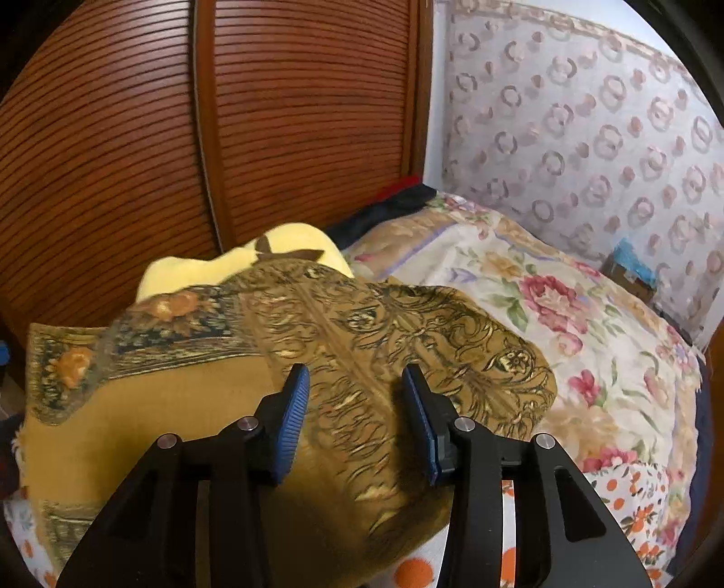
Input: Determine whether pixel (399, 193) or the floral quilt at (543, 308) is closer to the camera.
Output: the floral quilt at (543, 308)
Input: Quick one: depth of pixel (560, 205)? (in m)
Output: 1.262m
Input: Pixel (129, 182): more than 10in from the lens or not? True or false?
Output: true
